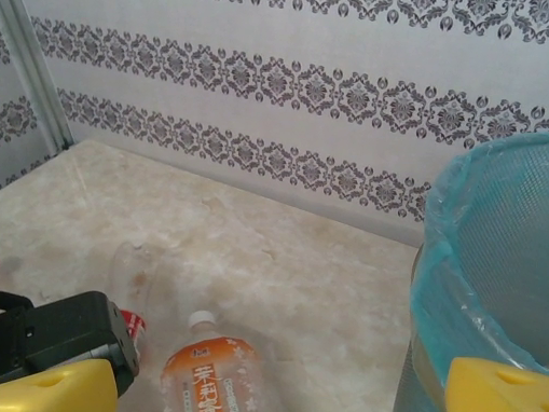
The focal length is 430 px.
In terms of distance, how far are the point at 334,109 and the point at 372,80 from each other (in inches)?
2.68

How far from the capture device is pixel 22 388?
7.5 cm

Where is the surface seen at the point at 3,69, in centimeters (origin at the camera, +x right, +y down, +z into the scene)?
(-49.5, -24.9, 78.2)

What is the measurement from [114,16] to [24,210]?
353mm

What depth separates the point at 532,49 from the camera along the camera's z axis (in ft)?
1.434

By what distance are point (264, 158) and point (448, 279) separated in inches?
19.81

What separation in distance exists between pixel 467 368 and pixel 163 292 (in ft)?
1.742

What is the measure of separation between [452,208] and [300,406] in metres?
0.289

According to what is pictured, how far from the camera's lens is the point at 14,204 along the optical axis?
72.8 cm

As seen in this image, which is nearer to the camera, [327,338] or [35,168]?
[327,338]

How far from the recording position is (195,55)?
25.44 inches

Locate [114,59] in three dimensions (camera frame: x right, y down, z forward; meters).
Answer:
(-0.272, -0.249, 0.731)

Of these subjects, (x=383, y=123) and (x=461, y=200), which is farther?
(x=383, y=123)

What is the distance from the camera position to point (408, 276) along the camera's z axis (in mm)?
587

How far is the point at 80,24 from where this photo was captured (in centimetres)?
71.9

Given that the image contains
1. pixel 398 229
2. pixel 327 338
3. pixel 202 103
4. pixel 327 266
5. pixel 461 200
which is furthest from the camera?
pixel 202 103

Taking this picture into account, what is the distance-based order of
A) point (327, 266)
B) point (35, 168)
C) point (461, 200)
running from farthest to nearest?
point (35, 168) → point (327, 266) → point (461, 200)

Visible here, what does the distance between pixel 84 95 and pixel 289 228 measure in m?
0.486

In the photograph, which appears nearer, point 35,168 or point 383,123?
point 383,123

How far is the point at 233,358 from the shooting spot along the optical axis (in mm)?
407

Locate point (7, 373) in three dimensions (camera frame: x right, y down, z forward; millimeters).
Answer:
(-154, 97, 241)

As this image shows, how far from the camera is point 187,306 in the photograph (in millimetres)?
553

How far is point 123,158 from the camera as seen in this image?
83.7 centimetres
